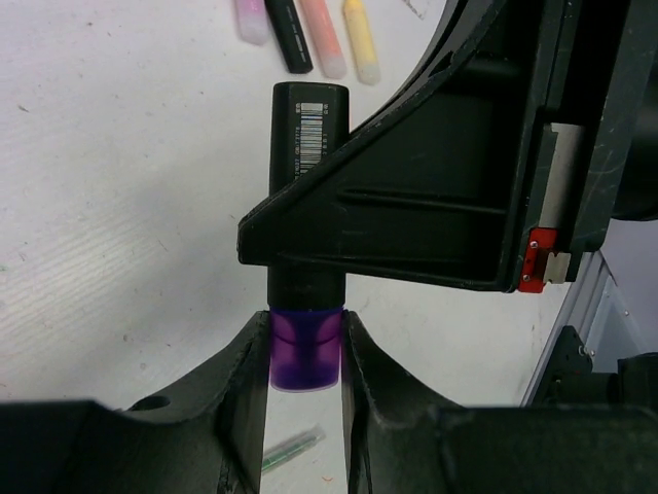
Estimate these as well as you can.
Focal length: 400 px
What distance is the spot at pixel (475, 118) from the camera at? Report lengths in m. 0.115 m
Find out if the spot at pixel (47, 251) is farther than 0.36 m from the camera Nope
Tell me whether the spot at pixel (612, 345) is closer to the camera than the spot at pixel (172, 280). Nope
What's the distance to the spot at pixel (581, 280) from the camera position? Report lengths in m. 0.591 m
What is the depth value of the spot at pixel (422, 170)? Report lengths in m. 0.119 m
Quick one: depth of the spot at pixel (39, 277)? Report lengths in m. 0.205 m
